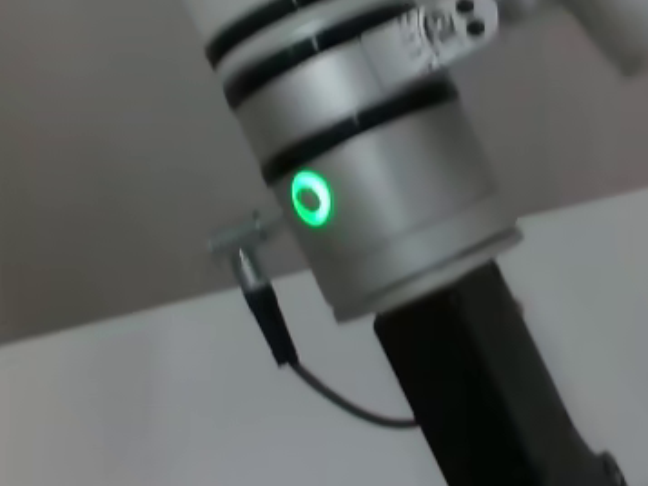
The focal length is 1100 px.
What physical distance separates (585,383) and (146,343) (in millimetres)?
276

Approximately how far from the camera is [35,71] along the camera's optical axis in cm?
120.6

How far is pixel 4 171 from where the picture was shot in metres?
1.282

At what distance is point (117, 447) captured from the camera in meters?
0.611

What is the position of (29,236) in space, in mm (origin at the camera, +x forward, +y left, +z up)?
(1337, 348, 8)

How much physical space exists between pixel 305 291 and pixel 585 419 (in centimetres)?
22.1

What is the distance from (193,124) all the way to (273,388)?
655mm

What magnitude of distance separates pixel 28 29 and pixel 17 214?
0.793ft

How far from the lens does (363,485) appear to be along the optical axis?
544mm

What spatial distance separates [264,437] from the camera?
59.0 centimetres

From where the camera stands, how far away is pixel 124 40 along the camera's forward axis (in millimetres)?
1182

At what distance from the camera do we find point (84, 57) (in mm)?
1195

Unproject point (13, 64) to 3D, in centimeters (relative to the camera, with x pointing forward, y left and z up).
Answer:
(120.1, 32.9, 19.1)

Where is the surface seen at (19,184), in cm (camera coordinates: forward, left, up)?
(129.2, 34.8, 6.8)

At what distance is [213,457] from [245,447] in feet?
0.058

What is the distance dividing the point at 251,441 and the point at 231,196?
0.706 meters

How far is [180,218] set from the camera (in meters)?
1.302

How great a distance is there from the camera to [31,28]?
3.858 ft
